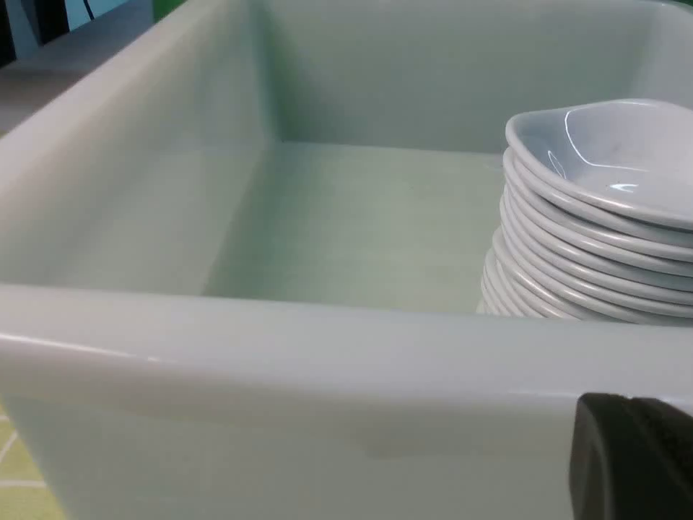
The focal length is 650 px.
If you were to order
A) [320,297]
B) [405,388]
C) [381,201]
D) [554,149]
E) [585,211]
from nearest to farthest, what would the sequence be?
1. [405,388]
2. [585,211]
3. [554,149]
4. [320,297]
5. [381,201]

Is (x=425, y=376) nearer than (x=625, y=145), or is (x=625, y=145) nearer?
(x=425, y=376)

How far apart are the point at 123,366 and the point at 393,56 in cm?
49.0

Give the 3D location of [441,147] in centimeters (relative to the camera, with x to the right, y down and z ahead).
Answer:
(9.0, -10.6, 61.5)

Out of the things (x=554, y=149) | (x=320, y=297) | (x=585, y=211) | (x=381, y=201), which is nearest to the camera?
(x=585, y=211)

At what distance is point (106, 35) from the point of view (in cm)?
100.5

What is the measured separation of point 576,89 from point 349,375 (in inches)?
20.59

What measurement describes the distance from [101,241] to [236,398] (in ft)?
0.539

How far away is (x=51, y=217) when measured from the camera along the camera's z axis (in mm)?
242

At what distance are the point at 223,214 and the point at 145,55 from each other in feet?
0.421

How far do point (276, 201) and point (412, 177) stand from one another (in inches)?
4.87

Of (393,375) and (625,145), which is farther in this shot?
(625,145)

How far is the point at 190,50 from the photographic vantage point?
40.7 centimetres

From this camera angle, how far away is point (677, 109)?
32.0cm

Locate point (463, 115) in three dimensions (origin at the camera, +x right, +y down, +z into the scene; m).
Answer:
(0.108, -0.134, 0.602)

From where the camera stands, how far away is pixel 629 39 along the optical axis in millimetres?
558

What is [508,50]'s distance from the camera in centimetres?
57.0

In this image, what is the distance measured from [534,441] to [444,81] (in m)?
0.499

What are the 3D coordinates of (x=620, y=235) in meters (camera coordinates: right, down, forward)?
(0.103, -0.009, 0.241)

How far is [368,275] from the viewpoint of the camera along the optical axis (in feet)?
1.404

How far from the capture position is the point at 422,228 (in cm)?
48.5

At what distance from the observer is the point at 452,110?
1.970 ft

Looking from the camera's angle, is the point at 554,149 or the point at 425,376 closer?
the point at 425,376
